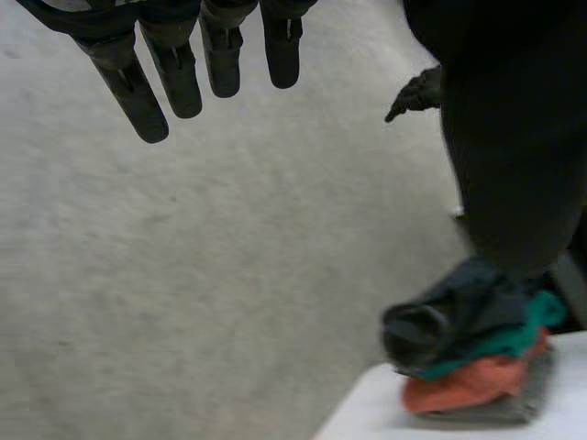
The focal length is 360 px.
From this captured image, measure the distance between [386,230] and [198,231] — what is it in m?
0.716

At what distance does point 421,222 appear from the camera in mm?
1452

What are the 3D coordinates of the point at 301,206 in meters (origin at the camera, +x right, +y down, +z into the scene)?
(0.019, -0.047, 1.028)

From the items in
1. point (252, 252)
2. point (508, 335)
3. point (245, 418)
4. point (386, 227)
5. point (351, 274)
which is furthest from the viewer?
point (386, 227)

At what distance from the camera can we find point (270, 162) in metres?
1.015

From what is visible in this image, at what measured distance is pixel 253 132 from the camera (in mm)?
1019

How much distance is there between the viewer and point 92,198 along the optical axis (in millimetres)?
664

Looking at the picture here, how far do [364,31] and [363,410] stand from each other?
1.782 m

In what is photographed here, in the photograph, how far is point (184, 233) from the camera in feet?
2.494

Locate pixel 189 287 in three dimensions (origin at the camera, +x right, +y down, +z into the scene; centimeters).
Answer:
(-21.0, 12.9, 72.0)

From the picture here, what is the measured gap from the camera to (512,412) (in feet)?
1.623

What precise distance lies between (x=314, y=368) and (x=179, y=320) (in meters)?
0.344

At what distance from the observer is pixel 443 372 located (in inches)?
21.63

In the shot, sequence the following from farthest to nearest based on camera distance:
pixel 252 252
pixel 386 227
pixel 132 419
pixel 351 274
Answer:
pixel 386 227 > pixel 351 274 > pixel 252 252 > pixel 132 419

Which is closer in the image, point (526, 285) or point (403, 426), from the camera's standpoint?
point (526, 285)

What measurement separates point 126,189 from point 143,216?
0.065 metres

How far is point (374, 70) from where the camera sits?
1740mm

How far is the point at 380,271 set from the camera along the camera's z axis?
115.0cm

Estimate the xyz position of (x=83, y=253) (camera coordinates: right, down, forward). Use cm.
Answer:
(-36.5, 5.3, 62.0)

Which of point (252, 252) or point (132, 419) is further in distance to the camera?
point (252, 252)

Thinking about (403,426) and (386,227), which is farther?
(386,227)

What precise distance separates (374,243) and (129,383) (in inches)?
32.61

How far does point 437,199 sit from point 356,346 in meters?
0.951
